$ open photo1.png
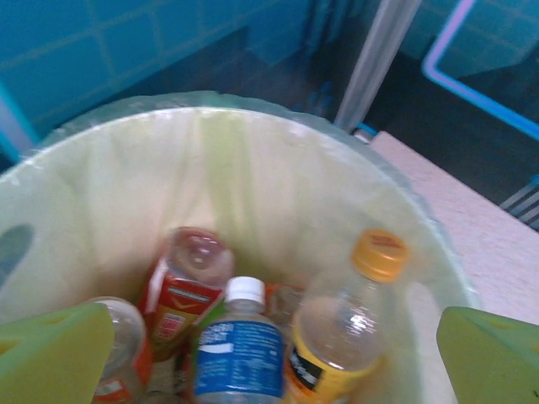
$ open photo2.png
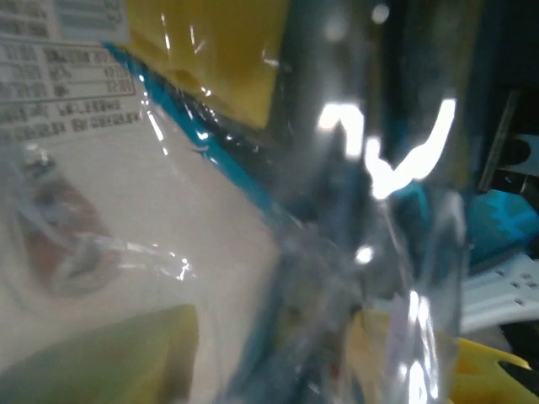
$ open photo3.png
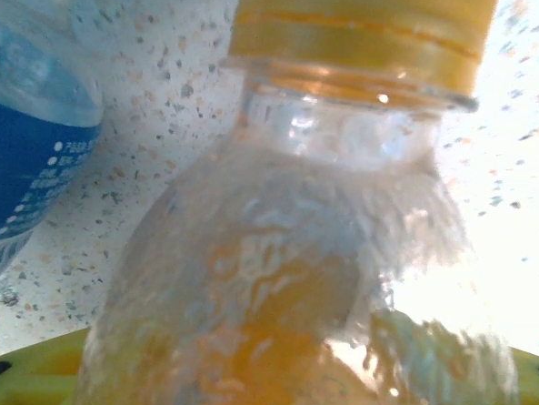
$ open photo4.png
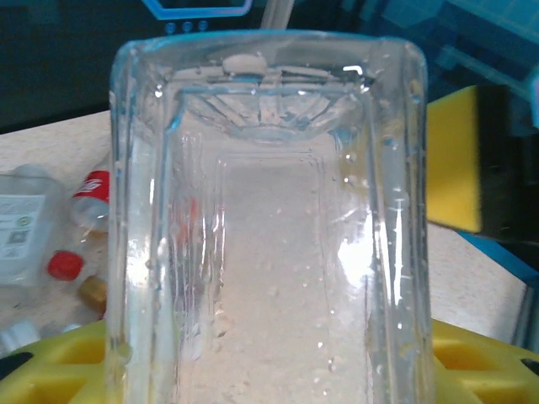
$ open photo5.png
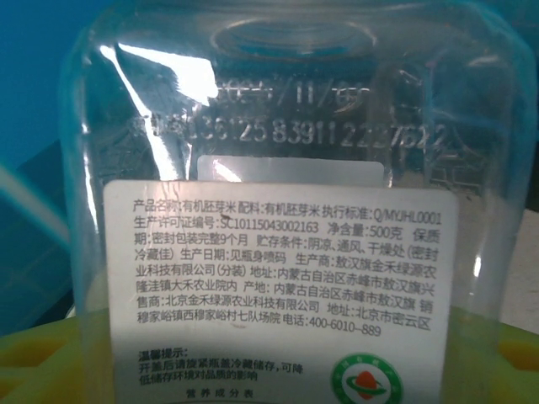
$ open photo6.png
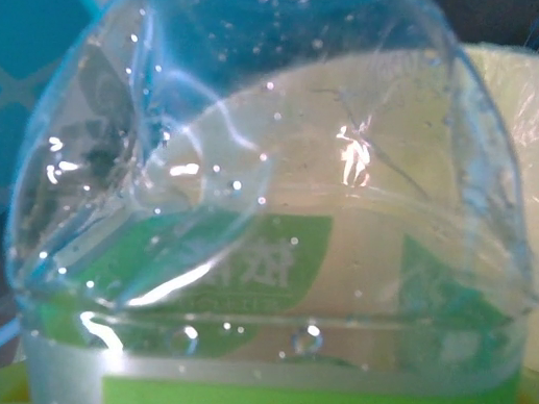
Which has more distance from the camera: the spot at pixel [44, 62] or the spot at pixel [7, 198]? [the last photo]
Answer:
The spot at pixel [7, 198] is further.
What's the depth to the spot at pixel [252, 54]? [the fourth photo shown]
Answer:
Around 49 mm.
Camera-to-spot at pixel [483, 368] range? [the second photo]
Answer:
It's about 59 mm away.
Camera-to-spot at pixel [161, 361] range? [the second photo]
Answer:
Around 67 mm.
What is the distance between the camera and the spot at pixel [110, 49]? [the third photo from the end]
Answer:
Its depth is about 514 mm.
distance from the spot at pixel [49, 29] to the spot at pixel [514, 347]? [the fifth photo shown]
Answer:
Best guess: 273 mm.
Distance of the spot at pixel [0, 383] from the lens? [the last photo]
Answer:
Its depth is about 64 mm.
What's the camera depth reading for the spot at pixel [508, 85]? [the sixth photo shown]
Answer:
Roughly 157 mm from the viewpoint.
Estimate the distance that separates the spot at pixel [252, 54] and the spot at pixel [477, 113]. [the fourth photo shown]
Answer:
It's about 111 mm.
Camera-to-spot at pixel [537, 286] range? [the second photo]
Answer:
Looks like 477 mm.
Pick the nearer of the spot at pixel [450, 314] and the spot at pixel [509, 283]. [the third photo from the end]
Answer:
The spot at pixel [450, 314] is nearer.
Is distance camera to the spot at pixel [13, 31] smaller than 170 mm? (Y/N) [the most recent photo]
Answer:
Y
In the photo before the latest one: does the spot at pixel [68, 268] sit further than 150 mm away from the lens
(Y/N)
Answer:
Y
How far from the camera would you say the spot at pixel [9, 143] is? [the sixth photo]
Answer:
The spot at pixel [9, 143] sits about 145 mm away.
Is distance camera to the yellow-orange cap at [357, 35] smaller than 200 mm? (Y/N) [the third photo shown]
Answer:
Y
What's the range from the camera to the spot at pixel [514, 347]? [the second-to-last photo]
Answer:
It's about 66 mm away.
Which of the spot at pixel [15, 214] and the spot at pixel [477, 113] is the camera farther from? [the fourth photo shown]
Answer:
The spot at pixel [15, 214] is the farther one.
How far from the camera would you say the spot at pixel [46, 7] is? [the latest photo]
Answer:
Depth: 118 mm.
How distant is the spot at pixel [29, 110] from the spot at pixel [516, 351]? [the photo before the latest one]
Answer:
Close to 267 mm.
